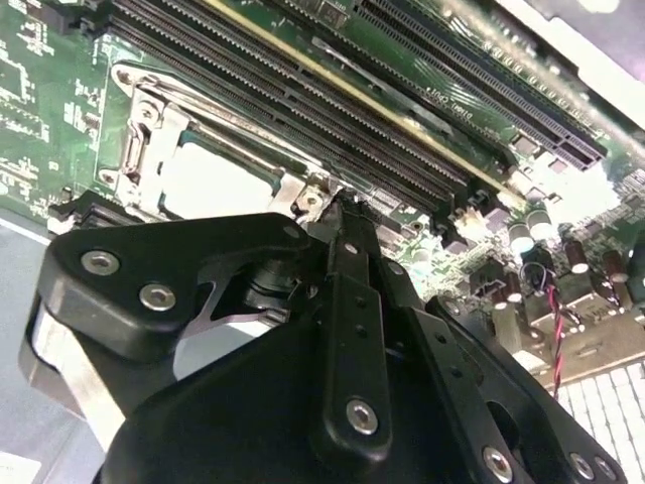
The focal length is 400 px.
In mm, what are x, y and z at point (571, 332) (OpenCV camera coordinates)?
(111, 41, 175)

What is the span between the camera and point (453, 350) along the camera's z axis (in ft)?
0.293

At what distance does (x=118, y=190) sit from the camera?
0.179m

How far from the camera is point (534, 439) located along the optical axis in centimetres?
8.4

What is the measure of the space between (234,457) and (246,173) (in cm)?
11.6

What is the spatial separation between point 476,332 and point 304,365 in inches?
2.30

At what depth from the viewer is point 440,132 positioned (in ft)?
0.442

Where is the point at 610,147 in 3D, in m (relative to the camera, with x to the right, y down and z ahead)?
(0.095, -0.030, 0.130)

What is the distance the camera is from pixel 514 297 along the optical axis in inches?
6.76

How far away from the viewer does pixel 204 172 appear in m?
0.159

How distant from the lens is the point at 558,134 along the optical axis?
0.119m

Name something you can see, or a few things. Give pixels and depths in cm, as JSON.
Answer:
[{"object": "silver cpu cover", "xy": [149, 130], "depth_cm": 15.3}]

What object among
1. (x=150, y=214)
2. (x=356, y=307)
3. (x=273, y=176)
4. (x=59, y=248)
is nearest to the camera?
(x=59, y=248)

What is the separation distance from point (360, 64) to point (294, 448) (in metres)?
0.109

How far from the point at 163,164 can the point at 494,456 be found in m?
0.149

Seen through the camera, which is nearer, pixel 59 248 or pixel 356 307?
pixel 59 248

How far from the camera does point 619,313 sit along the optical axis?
159 millimetres

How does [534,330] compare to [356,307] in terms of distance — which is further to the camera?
[534,330]
